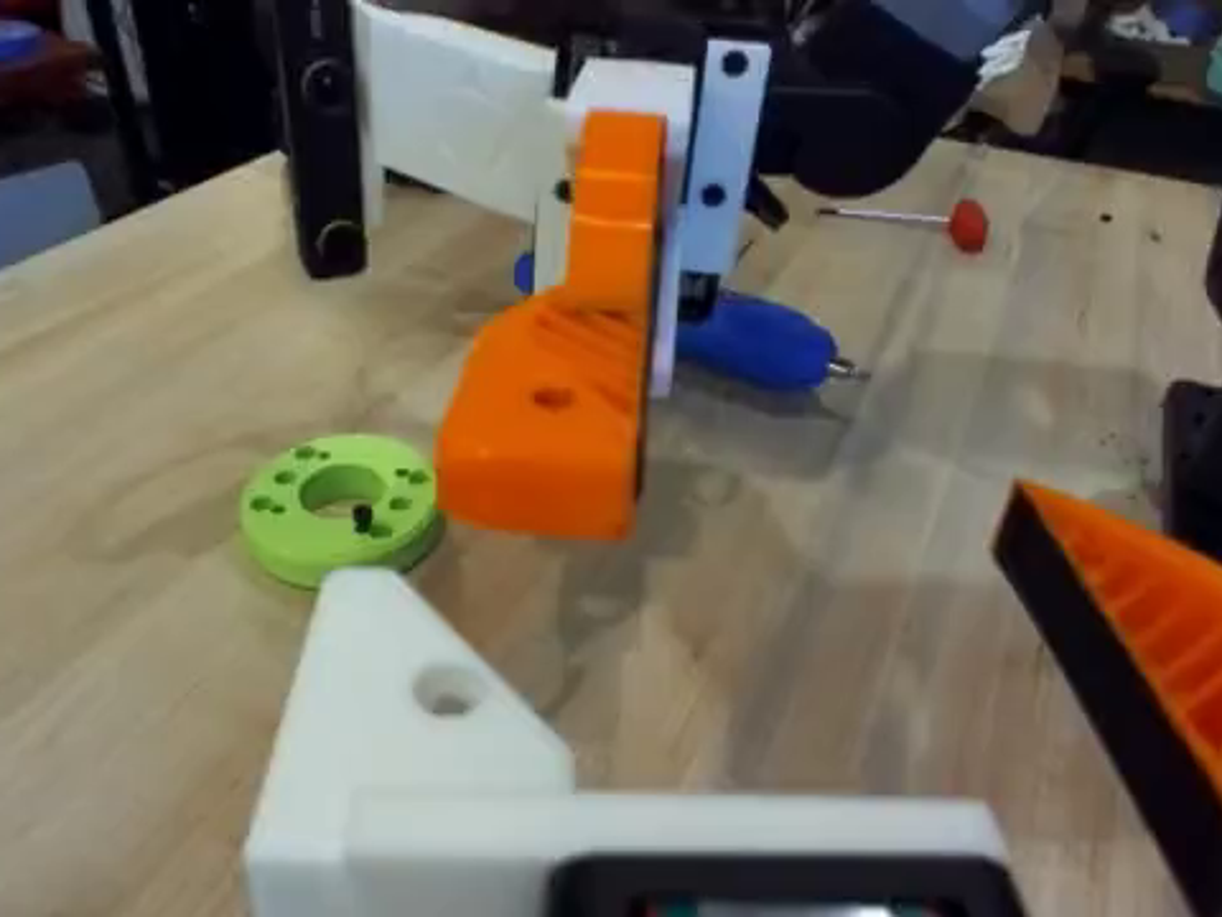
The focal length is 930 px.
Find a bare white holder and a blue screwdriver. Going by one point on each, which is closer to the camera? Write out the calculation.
Bare white holder: pixel (411, 742), depth ≈ 11.2 cm
Blue screwdriver: pixel (754, 337), depth ≈ 50.6 cm
Depths: 11.2 < 50.6
Closer: bare white holder
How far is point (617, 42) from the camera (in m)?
0.276
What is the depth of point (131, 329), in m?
0.562
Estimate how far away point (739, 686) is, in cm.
36.1
